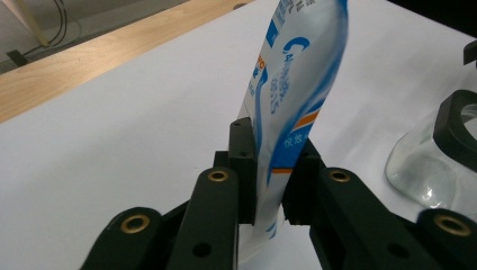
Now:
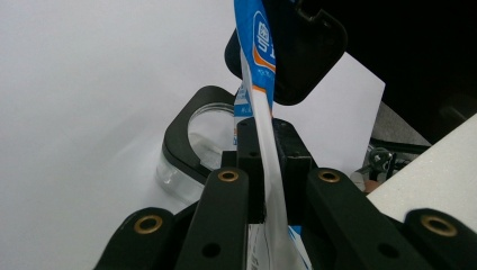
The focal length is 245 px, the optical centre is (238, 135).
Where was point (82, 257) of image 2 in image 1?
hidden
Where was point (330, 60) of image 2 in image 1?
out of view
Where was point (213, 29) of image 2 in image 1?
[382, 51]
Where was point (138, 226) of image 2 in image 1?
on the gripper
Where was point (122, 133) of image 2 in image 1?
[343, 140]
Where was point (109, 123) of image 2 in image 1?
[330, 131]
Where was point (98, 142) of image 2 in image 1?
[328, 147]
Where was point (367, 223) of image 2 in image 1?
on the gripper
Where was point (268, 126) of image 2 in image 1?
moved
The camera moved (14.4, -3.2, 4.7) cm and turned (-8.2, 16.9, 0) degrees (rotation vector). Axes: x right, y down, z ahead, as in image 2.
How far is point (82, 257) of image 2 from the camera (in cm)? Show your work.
Match in image 1: hidden, so can't triangulate
Estimated depth ≈ 18.0 cm
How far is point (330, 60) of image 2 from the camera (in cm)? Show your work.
Match in image 1: out of view, so can't triangulate
Estimated depth ≈ 16.8 cm
